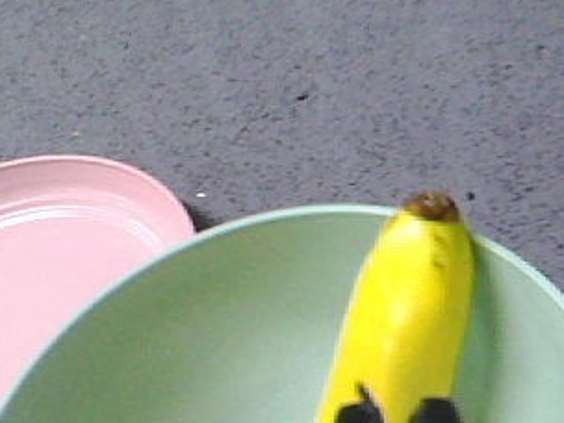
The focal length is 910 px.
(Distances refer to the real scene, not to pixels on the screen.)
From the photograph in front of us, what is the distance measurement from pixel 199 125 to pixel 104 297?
0.748ft

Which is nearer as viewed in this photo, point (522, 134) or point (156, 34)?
point (522, 134)

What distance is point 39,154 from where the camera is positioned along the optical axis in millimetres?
547

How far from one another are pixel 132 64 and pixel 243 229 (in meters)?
0.295

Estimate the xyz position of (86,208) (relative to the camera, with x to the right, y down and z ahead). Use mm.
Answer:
(-100, -1, 486)

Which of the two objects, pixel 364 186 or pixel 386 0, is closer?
pixel 364 186

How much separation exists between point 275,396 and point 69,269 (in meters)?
0.161

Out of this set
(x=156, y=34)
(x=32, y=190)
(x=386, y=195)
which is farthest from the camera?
(x=156, y=34)

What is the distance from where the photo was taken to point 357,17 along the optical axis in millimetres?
574

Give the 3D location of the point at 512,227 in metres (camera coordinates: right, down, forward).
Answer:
(0.111, 0.008, 0.427)

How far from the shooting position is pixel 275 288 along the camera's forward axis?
33.8cm

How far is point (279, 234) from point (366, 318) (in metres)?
0.051

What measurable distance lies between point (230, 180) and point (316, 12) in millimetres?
154

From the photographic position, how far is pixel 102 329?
1.056 ft

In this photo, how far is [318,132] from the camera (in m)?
0.506

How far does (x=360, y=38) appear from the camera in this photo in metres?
0.558

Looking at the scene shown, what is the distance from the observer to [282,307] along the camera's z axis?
34.1 cm

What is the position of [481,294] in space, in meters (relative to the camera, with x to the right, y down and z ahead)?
(0.067, 0.028, 0.301)

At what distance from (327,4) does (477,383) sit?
0.341m

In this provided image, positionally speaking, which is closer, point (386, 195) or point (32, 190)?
point (386, 195)

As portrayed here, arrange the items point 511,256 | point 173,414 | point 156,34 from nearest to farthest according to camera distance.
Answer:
point 511,256 → point 173,414 → point 156,34

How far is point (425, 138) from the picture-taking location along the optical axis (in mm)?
483

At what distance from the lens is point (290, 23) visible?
58.5 cm
